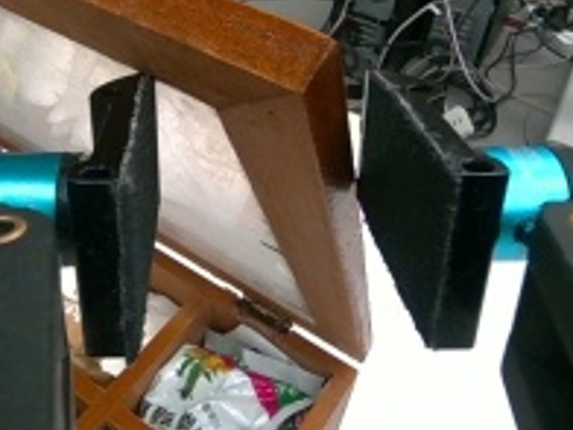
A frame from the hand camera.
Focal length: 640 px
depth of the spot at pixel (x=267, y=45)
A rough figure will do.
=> It's about 0.09 m away.
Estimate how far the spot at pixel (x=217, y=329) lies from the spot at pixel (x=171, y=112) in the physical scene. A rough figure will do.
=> Roughly 0.15 m.
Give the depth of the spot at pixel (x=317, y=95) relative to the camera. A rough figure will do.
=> Its depth is about 0.09 m.
